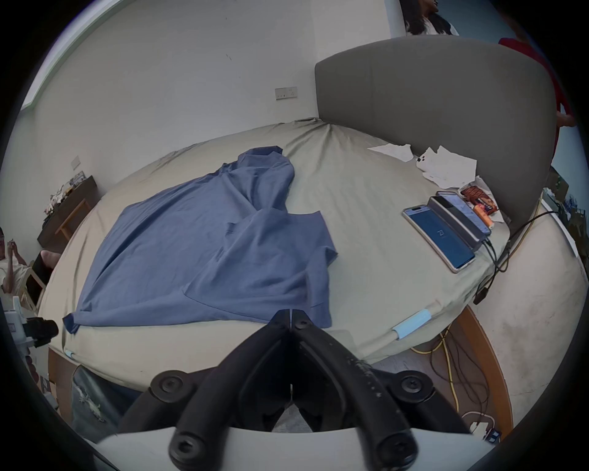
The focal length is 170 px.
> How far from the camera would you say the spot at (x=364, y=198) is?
33.7 centimeters
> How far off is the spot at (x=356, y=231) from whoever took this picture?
27.5 centimeters
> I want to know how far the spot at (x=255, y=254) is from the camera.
23.2 centimeters
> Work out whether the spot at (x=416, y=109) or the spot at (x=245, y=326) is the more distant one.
the spot at (x=416, y=109)
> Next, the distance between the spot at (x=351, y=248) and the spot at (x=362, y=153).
44.6 centimeters
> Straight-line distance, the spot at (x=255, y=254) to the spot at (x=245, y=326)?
9.5 centimeters
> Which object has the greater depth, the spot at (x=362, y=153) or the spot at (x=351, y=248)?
the spot at (x=362, y=153)
